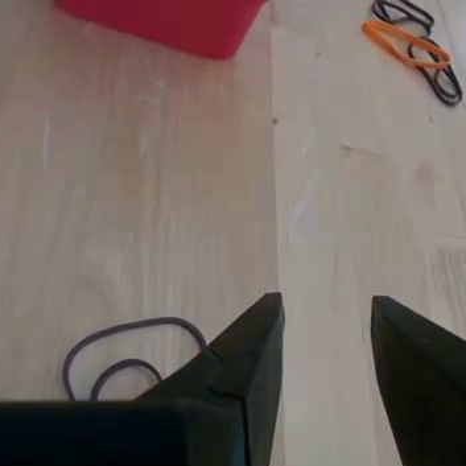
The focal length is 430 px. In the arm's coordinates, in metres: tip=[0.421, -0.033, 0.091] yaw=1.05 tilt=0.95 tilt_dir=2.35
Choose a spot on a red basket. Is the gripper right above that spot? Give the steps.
Red basket: at (202, 27)
Where the gripper would land: (237, 390)
Gap right in the image ≈ -0.042 m
Gap up in the image ≈ 0.194 m
Image right, in the arm's axes = (cos(yaw), sin(yaw)) = (cos(1.05), sin(1.05)) = (0.498, 0.867)
Image up, in the arm's axes = (-sin(yaw), cos(yaw)) = (-0.867, 0.498)
Move = gap right × image right + gap up × image up = -0.042 × (0.498, 0.867) + 0.194 × (-0.867, 0.498) = (-0.189, 0.060) m
New position = tip + move = (0.421, -0.033) + (-0.189, 0.060) = (0.232, 0.027) m
Distance to move = √((-0.189)² + 0.060²) = 0.198 m
Lined up (within 0.02 m)? 0.198 ≥ 0.02, so no
